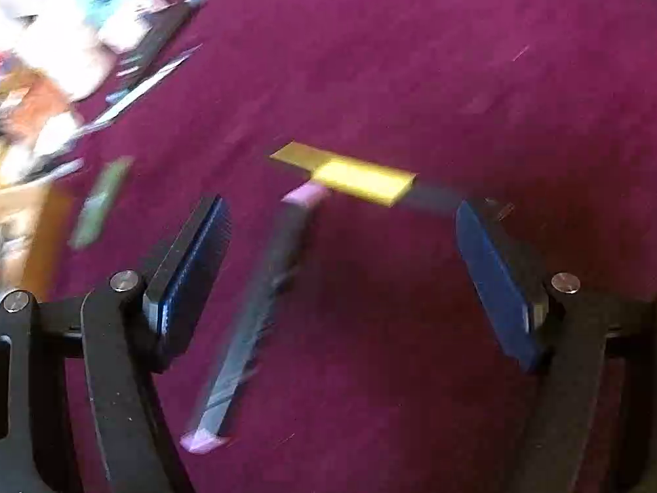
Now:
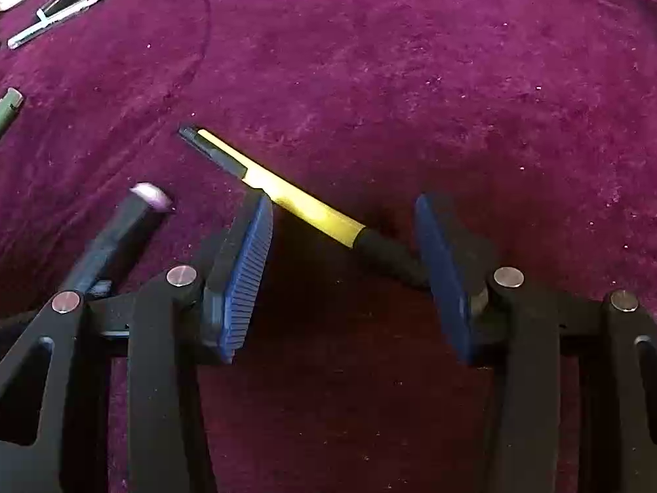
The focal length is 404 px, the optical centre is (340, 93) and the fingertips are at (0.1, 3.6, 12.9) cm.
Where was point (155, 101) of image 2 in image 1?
[239, 140]
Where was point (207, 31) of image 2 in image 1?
[264, 76]
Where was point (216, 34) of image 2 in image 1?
[271, 77]
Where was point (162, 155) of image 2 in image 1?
[261, 178]
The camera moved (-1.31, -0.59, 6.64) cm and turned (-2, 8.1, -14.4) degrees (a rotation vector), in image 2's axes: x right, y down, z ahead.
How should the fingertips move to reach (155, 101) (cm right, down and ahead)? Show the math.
Same point in image 1: (239, 140)
Lens distortion: too large to triangulate
Depth ~ 22.4 cm
Right of the camera ~ -11.1 cm
Down from the camera ~ 0.5 cm
Offset = (right, down, depth) - fingertips = (-11.1, 0.5, 22.4) - (0.1, 3.6, 12.9) = (-11.2, -3.1, 9.5) cm
Is that point where the fingertips would close? no
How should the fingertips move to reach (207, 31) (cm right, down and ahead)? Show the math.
Same point in image 1: (264, 76)
Lens distortion: small
Corrected for the turn = (264, 76) rotated by (2, -8.1, 14.4) degrees = (212, 35)
Disparity in x = 212 - 207 = 5 px, too small to triangulate
Depth ~ 26.1 cm
Right of the camera ~ -9.0 cm
Down from the camera ~ -4.2 cm
Offset = (right, down, depth) - fingertips = (-9.0, -4.2, 26.1) - (0.1, 3.6, 12.9) = (-9.1, -7.8, 13.2) cm
Is that point where the fingertips would close? no
